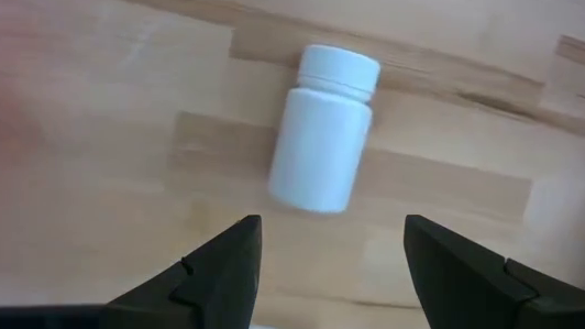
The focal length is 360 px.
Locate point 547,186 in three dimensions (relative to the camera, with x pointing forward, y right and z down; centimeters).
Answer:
(23.3, 17.3, 1.5)

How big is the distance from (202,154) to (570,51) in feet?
0.753

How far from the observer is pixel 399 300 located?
22.9cm

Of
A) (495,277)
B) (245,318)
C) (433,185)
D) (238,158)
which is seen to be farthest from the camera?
(433,185)

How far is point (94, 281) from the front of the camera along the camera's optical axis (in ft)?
0.626

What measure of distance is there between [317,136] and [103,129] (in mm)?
103

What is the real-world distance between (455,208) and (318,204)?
0.105m

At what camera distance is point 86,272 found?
18.9 centimetres

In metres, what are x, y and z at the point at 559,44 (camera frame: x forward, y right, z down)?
(0.211, 0.164, -0.074)

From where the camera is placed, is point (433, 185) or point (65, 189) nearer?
point (65, 189)

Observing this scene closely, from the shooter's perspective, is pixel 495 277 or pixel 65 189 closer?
pixel 495 277

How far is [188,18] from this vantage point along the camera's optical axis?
173mm

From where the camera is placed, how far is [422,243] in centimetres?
9.1

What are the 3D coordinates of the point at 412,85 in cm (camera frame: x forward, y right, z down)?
(19.9, 6.8, -4.5)

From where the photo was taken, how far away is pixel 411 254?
99mm

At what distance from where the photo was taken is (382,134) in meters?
0.202

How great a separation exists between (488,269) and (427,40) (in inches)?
6.28

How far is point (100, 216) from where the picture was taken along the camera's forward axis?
18.5 cm

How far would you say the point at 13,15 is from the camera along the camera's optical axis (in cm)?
16.2

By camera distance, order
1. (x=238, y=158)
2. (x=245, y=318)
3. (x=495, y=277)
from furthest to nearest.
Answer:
(x=238, y=158), (x=245, y=318), (x=495, y=277)

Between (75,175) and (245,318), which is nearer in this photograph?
(245,318)

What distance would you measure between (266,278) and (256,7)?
0.482 ft

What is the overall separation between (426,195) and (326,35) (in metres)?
0.111
